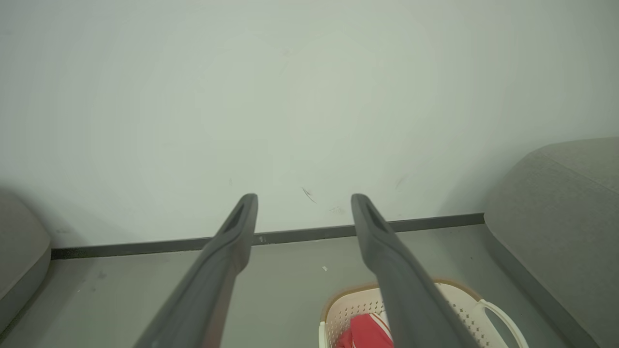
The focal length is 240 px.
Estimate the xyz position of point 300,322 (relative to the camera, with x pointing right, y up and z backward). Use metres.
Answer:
(-0.017, -0.337, -0.512)

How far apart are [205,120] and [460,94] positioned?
57.6cm

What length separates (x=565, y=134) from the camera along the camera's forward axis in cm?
59.2

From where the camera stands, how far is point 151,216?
25.43 inches

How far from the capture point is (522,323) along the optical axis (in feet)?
1.571

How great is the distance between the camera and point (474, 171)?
64.0 cm

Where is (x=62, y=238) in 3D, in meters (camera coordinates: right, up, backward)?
(-0.730, -0.210, -0.666)

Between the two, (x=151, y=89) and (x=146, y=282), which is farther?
(x=146, y=282)

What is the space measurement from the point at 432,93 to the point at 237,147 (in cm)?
46.3

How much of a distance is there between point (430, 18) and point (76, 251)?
3.628 feet

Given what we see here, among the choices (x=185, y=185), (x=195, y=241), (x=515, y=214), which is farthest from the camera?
(x=195, y=241)

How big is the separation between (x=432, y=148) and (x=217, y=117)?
1.719 feet

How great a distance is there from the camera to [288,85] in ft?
1.643

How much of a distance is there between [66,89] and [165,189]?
294mm

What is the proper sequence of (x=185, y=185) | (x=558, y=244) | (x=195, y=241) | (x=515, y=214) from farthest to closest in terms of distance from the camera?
(x=195, y=241), (x=185, y=185), (x=515, y=214), (x=558, y=244)

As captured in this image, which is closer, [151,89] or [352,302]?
[352,302]

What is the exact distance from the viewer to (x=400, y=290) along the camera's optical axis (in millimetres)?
62

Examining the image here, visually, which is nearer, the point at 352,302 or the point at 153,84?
the point at 352,302

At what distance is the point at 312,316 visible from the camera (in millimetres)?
522

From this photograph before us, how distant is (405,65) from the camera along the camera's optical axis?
493mm

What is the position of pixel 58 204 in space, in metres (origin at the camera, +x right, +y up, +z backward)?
(-0.676, -0.099, -0.608)

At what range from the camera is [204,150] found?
1.839 feet

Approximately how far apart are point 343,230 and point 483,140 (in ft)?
1.464
